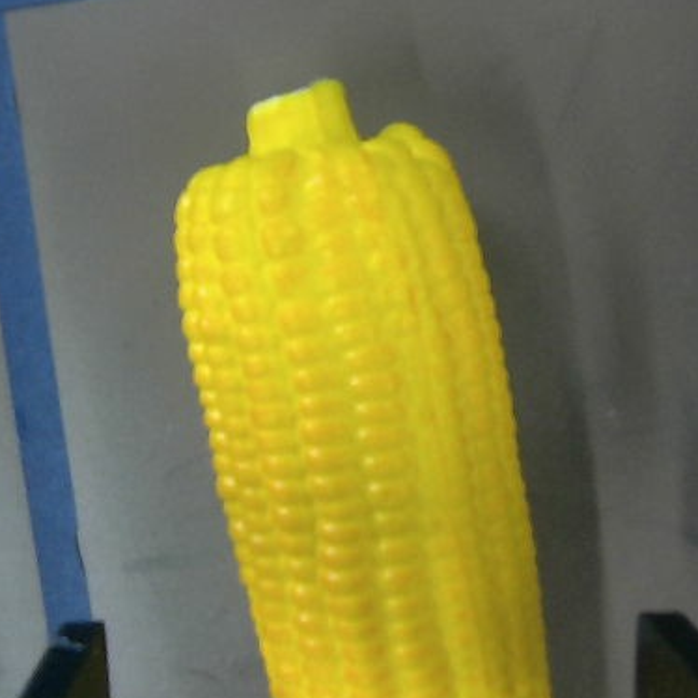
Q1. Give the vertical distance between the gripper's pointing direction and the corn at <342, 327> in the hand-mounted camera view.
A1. From the hand camera's perspective, the corn at <342, 327> is offset from the gripper centerline by 6.1 cm up.

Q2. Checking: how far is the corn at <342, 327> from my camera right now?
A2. The range from the camera to the corn at <342, 327> is 12.6 cm.

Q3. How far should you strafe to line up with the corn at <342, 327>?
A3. Relative to the jaws, the side-to-side position of the corn at <342, 327> is 0.6 cm left.

